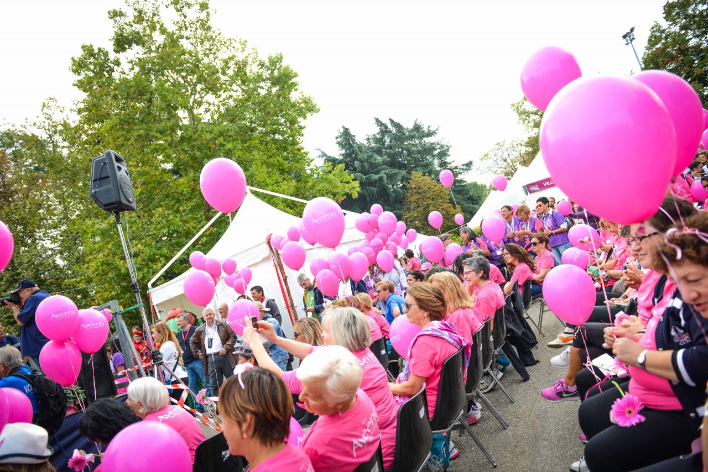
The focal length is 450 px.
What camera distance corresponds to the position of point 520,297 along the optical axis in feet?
18.6

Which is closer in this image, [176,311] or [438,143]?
[176,311]

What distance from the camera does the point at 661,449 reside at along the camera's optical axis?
1849 mm

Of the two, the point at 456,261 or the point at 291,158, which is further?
the point at 291,158

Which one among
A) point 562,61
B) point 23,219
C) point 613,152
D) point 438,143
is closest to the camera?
point 613,152

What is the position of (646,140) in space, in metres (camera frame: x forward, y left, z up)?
(1.58, -1.03, 0.34)

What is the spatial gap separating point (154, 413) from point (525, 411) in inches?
120

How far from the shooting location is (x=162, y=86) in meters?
16.2

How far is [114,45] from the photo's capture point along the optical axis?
17.1 m

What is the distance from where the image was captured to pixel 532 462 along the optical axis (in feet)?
10.0

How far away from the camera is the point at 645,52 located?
24109mm

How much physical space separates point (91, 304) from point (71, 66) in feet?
29.9

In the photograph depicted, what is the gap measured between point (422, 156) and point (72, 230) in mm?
24848

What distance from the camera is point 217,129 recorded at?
16750mm

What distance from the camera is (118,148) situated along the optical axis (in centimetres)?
1639

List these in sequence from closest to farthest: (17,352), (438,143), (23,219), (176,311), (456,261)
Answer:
(17,352) < (456,261) < (176,311) < (23,219) < (438,143)

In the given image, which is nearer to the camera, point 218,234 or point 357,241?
point 357,241

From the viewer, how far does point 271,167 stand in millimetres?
19250

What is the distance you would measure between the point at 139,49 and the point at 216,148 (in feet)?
16.5

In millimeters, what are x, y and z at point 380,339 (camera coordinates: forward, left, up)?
(4410, -259, -1017)

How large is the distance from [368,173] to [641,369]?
31878 millimetres

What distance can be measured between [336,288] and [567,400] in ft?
12.8

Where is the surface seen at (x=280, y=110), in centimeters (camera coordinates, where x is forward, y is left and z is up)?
(1912, 316, 538)
